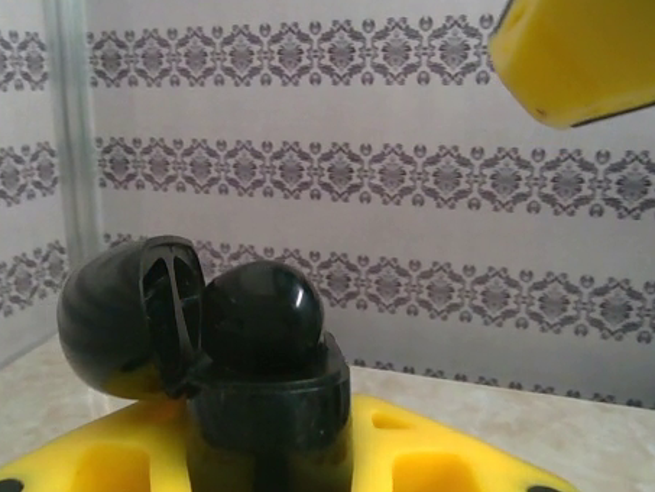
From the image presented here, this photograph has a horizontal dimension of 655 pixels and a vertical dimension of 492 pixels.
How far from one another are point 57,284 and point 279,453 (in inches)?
30.17

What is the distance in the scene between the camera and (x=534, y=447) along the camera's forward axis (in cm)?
51.6

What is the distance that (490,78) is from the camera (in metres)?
0.59

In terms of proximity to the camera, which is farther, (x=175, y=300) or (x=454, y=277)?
(x=454, y=277)

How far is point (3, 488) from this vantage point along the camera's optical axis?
0.191 feet

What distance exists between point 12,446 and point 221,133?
0.40m

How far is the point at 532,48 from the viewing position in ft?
0.45

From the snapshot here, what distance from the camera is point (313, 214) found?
683mm

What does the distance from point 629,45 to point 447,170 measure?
1.606 feet

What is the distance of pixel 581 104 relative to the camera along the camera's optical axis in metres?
0.14

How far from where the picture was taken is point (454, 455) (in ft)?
0.24

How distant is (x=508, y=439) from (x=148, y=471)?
1.691 feet

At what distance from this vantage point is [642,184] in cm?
59.0

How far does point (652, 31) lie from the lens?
0.15 m

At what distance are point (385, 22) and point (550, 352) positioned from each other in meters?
0.40

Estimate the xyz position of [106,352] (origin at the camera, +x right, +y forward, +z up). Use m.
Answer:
(-0.026, 0.065, -0.012)

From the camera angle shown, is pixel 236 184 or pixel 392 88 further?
pixel 236 184

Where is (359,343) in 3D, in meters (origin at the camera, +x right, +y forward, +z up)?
(0.038, 0.716, -0.119)

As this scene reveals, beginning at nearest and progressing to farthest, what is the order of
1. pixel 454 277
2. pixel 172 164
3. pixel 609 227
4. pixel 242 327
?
pixel 242 327 → pixel 609 227 → pixel 454 277 → pixel 172 164

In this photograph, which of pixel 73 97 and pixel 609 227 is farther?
pixel 73 97

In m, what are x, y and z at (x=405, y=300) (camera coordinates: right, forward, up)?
(0.090, 0.686, -0.063)

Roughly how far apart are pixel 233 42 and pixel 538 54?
566 mm

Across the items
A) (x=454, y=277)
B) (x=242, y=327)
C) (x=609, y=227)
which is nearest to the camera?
(x=242, y=327)
